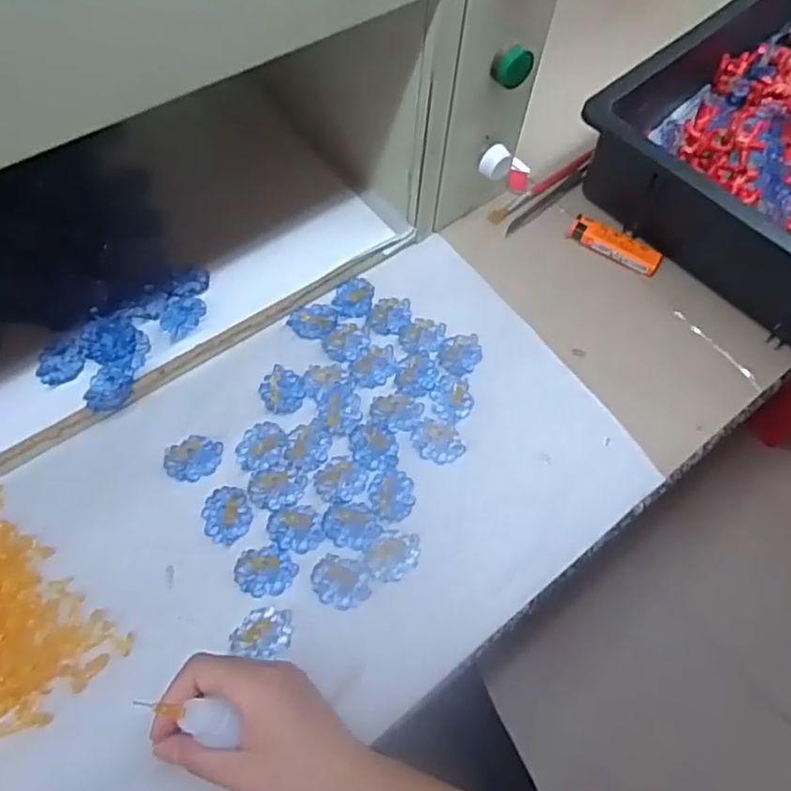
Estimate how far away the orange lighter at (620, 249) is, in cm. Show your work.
Opposite edges: (571, 224), (659, 266)
Physical span ≈ 8.4 cm
Span in the image = √((659 - 571)² + (266 - 224)²) = 98 px
Focal length ≈ 650 px
Distance from the camera = focal length × physical span / span in the image = 650 × 8.4 / 98 = 55.7 cm
